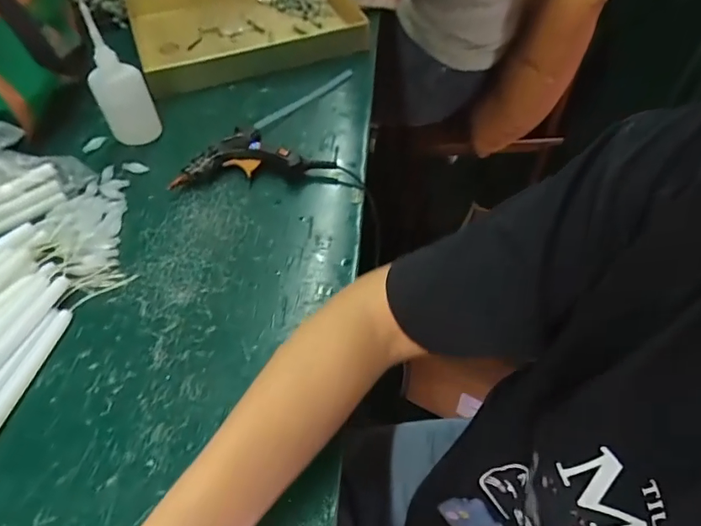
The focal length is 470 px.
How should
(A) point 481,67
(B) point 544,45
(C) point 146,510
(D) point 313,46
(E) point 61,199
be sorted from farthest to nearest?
(A) point 481,67 → (B) point 544,45 → (D) point 313,46 → (E) point 61,199 → (C) point 146,510

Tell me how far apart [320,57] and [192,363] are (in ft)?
1.579

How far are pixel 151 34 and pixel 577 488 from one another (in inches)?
33.08

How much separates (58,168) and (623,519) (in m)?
0.570

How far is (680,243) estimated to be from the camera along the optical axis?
0.198m

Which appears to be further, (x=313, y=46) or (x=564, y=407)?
(x=313, y=46)

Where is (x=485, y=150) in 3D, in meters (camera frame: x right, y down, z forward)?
(0.339, -0.284, 1.191)

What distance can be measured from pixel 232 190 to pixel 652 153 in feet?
1.349

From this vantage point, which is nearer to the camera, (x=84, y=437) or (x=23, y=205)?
(x=84, y=437)

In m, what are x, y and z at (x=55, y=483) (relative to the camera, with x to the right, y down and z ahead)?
(-0.211, 0.157, 0.338)

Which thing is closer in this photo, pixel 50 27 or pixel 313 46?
pixel 50 27

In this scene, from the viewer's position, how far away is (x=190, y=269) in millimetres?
457

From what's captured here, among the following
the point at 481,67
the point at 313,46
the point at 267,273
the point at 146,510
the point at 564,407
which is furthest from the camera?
the point at 481,67

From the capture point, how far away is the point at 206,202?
517 mm

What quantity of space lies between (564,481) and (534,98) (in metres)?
0.960

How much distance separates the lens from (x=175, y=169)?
548 millimetres

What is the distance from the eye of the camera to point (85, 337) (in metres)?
0.411

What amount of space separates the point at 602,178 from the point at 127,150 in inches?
20.51

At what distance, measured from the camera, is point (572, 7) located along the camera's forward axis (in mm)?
998

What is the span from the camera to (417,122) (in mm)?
1199

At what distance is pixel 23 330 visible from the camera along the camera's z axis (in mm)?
398

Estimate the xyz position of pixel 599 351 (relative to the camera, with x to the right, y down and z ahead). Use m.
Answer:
(0.122, 0.043, 0.232)

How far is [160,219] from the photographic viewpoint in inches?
19.56
